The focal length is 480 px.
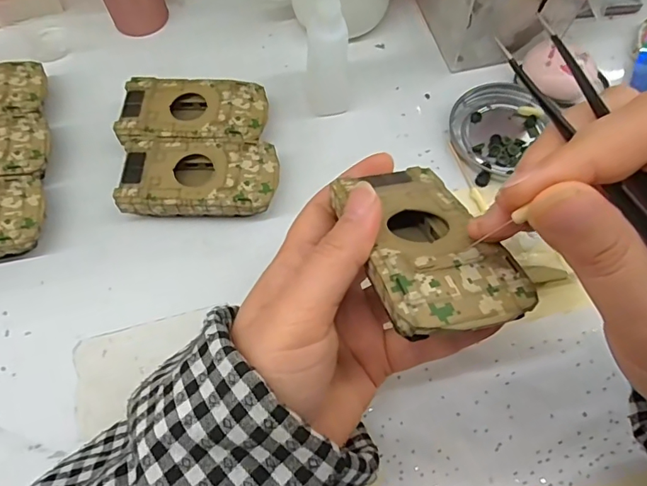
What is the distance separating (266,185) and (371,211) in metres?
0.13

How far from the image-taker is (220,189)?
289 millimetres

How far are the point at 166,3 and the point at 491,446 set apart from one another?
0.40 meters

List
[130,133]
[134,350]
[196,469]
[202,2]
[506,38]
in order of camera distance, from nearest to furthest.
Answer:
[196,469], [134,350], [130,133], [506,38], [202,2]

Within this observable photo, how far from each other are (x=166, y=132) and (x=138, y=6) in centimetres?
12.8

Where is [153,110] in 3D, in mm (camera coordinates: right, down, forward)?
(-114, -88, 316)

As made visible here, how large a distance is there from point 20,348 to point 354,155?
0.779 feet

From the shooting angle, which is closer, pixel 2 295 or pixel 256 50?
pixel 2 295

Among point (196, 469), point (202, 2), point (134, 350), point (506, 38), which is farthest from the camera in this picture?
point (202, 2)

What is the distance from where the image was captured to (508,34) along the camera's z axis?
0.34 meters

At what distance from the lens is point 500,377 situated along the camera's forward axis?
263mm

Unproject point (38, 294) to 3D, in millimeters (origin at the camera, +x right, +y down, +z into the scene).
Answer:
(-173, 31, 288)

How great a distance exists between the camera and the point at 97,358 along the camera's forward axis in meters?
0.27

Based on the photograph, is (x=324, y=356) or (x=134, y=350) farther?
(x=134, y=350)

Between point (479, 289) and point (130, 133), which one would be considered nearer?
point (479, 289)

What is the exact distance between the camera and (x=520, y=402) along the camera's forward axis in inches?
10.12

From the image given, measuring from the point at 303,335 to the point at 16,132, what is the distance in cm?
26.7

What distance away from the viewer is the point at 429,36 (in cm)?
37.4

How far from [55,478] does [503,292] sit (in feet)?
0.65

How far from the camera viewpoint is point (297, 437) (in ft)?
0.50

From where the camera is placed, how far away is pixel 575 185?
12.6 cm

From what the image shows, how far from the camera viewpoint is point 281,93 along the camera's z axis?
0.35 meters

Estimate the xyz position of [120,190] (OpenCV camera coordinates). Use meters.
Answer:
(-0.124, -0.032, 0.288)
